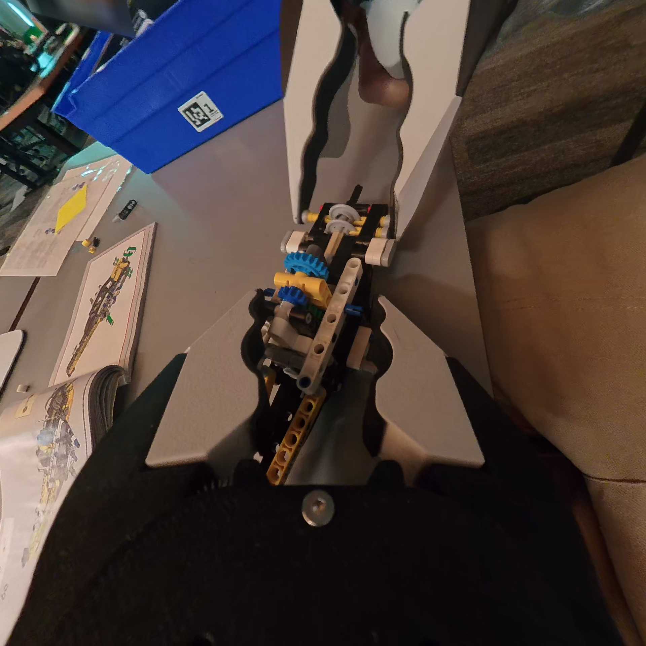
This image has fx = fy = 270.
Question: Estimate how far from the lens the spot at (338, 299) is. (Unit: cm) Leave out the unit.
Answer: 13.1

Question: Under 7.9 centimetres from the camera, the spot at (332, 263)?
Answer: no

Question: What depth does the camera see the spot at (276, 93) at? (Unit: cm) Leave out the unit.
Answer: 30.0

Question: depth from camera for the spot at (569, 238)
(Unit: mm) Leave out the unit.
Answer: 173

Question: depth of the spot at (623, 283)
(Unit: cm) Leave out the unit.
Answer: 14.8

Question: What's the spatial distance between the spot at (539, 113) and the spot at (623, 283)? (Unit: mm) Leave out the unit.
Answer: 1243

